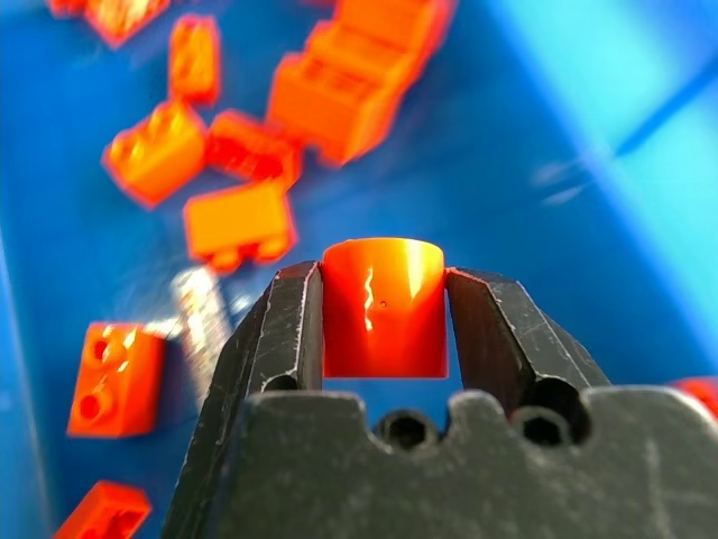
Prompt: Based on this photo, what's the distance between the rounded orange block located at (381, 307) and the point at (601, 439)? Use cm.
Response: The rounded orange block located at (381, 307) and the point at (601, 439) sit about 5.4 centimetres from each other.

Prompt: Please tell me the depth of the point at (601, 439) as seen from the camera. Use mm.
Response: The camera sees the point at (601, 439) at a depth of 53 millimetres.

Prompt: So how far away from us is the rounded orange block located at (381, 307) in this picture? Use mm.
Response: The camera is separated from the rounded orange block located at (381, 307) by 100 millimetres.

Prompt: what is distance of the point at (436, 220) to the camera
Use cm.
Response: The point at (436, 220) lies at roughly 14.9 centimetres from the camera.

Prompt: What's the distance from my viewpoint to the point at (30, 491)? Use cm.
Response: The z-distance from the camera to the point at (30, 491) is 12.8 centimetres.

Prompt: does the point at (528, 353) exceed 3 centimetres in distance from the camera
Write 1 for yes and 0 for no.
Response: 1

